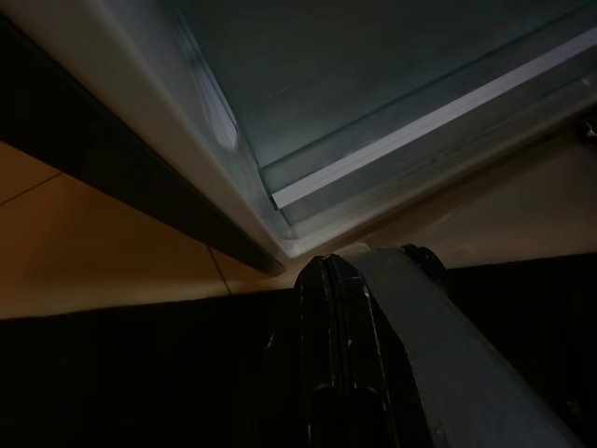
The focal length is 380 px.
Estimate the camera's range to point x=356, y=231. -> 49.4 cm
Estimate the camera's range to point x=104, y=132. -> 10.6 cm
Estimate the camera's range to point x=36, y=59. -> 7.9 cm
Estimate the camera's range to point x=460, y=263. -> 50.6 cm
Estimate the camera's range to point x=203, y=219. -> 20.3 cm
Estimate the camera's range to point x=409, y=225. -> 52.3 cm
Guess how far point x=559, y=124 is from the lens. -> 50.5 cm
Distance of point x=409, y=225 relative to point x=460, y=263? -> 8.3 cm
